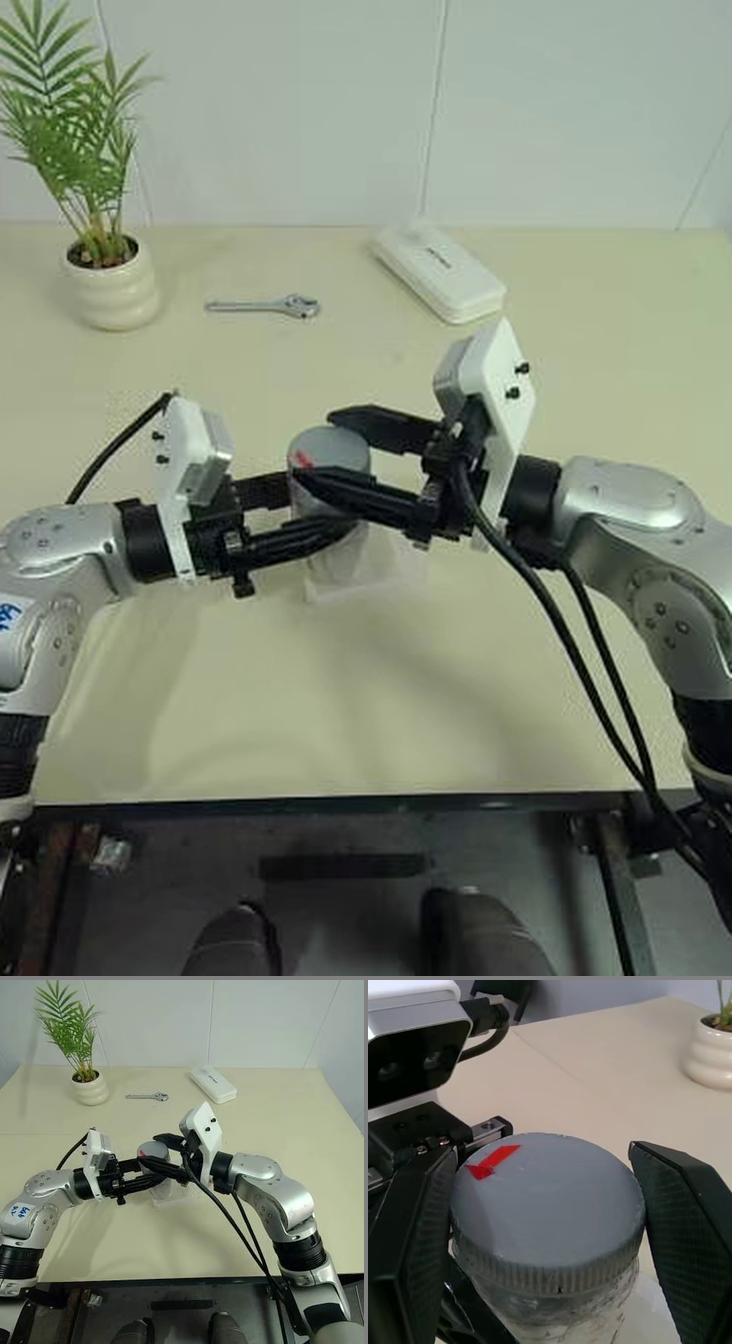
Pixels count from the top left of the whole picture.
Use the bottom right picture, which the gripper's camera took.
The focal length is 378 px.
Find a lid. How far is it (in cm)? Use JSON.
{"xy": [543, 1210], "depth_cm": 8.7}
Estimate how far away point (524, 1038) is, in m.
0.70
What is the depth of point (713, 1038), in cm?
48.6
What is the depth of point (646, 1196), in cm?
9.4
